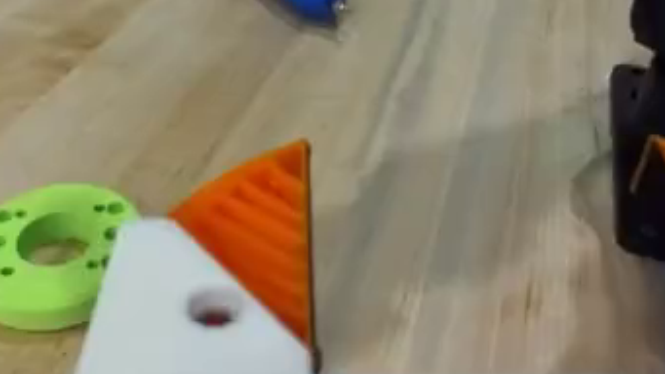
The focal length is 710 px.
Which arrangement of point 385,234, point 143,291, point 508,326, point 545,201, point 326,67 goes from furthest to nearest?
point 326,67 > point 545,201 > point 385,234 > point 508,326 > point 143,291

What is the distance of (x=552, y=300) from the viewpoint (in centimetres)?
37.9

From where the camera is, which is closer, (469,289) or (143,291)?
(143,291)

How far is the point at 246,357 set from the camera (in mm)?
120

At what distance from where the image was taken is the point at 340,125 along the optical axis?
47.9 cm

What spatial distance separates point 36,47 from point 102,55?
53 mm

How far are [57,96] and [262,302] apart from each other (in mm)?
399

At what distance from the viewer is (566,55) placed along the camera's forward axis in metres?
0.570

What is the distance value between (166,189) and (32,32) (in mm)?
223

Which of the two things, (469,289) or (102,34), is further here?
(102,34)

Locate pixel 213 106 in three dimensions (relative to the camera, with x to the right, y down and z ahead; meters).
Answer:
(-0.083, -0.056, 0.486)

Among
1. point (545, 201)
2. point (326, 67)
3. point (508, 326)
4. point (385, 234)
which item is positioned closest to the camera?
point (508, 326)

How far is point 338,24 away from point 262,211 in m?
0.444

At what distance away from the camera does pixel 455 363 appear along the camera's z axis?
1.134ft

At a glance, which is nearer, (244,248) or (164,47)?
(244,248)

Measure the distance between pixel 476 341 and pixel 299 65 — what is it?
0.261 m

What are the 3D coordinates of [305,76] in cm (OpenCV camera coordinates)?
(-2.0, -8.2, 52.2)

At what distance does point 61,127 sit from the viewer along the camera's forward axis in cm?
45.6

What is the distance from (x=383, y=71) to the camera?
1.751 ft

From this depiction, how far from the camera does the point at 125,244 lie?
5.70 inches

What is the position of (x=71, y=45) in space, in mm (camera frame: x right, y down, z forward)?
(-201, -108, 532)

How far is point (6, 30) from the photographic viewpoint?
543 millimetres

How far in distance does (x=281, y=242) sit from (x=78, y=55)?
1.390ft
